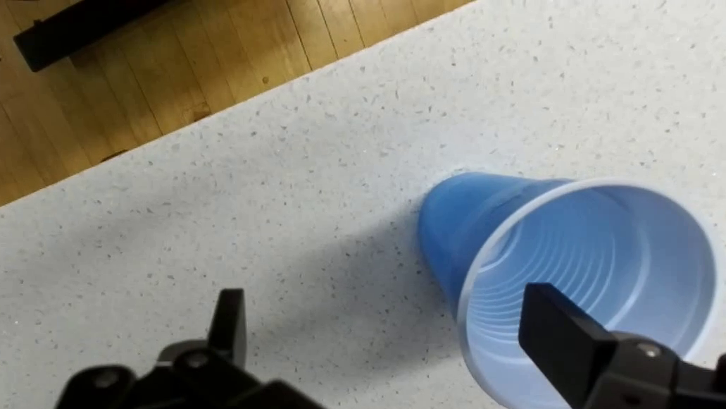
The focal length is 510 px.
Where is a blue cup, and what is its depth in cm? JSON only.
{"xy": [600, 237], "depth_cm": 22.4}
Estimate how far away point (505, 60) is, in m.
0.27
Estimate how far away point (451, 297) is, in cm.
19.4
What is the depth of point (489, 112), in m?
0.27
